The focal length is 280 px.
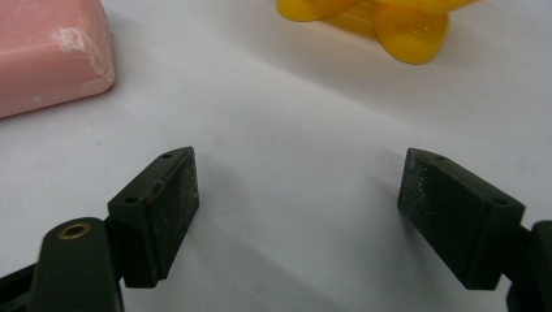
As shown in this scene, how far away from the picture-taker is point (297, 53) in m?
0.14

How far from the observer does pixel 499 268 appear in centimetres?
6.3

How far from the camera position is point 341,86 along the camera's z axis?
0.422ft

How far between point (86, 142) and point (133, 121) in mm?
20

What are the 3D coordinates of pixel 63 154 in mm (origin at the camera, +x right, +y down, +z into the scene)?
(-84, -1, 112)

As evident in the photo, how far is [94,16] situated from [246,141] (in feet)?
0.27

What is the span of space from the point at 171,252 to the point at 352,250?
0.191ft

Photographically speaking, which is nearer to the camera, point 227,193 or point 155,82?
point 227,193

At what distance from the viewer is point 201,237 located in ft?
0.32

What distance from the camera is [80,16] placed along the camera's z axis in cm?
10.9

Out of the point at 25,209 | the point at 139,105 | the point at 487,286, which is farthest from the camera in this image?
the point at 139,105

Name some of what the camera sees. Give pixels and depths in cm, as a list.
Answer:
- pink block (44, 55): 10.2 cm
- yellow-orange bowl (383, 20): 13.5 cm

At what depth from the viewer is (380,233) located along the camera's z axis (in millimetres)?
98

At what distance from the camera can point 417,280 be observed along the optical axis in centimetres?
9.1

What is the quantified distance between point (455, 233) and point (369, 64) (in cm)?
9.2

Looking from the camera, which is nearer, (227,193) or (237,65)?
(227,193)

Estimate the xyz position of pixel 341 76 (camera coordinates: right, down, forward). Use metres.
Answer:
(0.031, -0.038, 0.131)

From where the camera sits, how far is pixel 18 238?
0.317 feet
